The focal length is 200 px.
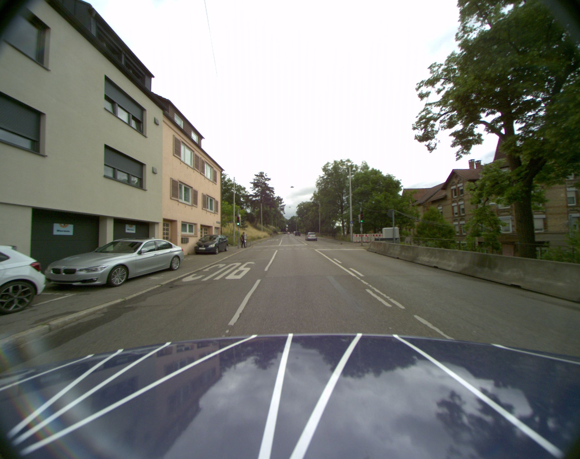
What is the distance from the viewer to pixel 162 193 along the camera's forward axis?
40.1ft

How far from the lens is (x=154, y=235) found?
11448 mm

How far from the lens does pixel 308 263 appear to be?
1257cm

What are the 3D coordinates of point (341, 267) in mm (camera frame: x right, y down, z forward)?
(2711, 1895, 10942)

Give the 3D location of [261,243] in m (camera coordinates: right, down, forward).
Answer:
(-4.41, 1.80, 30.49)

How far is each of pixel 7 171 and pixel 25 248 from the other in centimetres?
218

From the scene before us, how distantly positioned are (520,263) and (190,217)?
18689mm

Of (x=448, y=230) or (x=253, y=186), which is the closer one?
(x=448, y=230)

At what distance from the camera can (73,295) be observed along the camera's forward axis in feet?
18.9

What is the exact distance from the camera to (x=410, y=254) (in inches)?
422

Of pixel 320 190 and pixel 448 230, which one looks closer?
pixel 448 230

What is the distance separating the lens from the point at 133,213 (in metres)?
9.77

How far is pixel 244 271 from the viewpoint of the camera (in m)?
9.16

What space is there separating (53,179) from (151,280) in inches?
174

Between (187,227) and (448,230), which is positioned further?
(448,230)

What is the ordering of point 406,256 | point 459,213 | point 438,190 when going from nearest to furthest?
point 406,256 < point 459,213 < point 438,190

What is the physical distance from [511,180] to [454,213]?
32558mm

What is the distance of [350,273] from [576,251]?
1091 centimetres

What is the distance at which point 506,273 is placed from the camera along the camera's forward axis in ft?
19.6

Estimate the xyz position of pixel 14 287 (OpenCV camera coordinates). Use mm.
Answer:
(-5624, 1122, 4136)

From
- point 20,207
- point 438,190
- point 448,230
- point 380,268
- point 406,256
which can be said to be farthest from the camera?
point 438,190

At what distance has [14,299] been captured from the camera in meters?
4.32

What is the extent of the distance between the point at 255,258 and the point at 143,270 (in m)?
6.80
